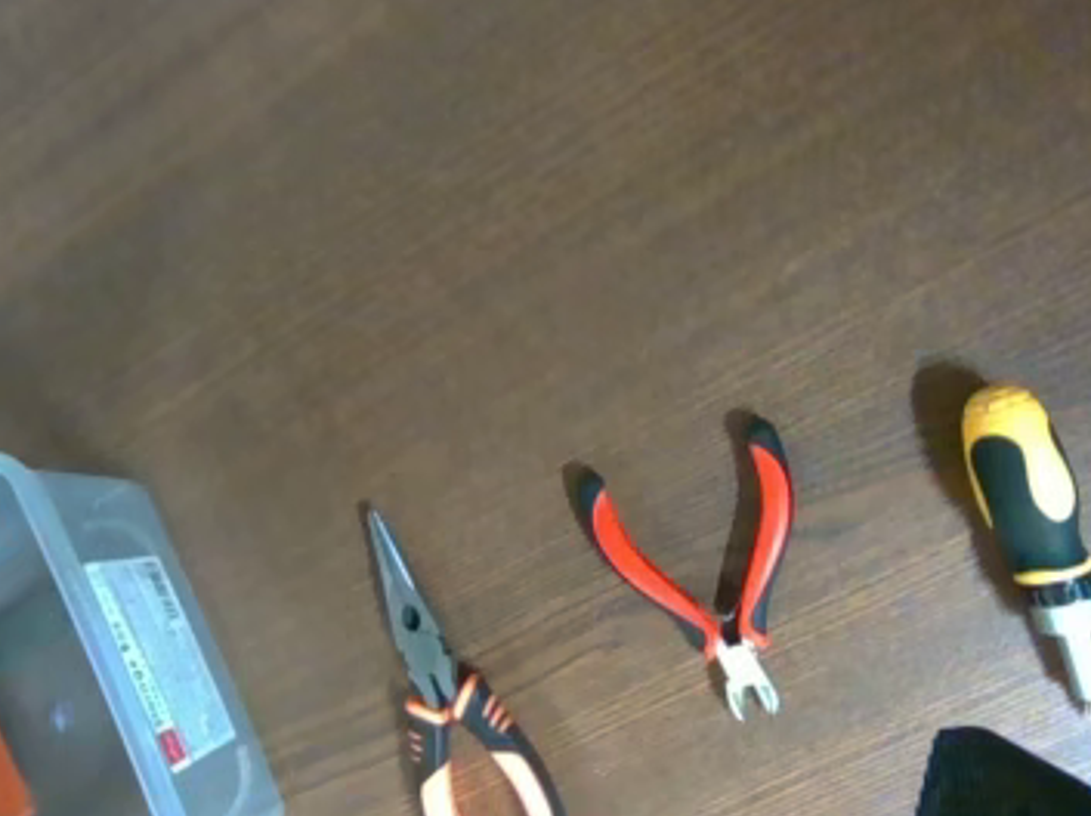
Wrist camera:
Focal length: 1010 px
Which way should the handle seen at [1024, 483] be pushed to move it toward the middle of the photo, right or left?
left
If the handle were nudged toward the picture's centre line, which way would it travel, right or left?
left
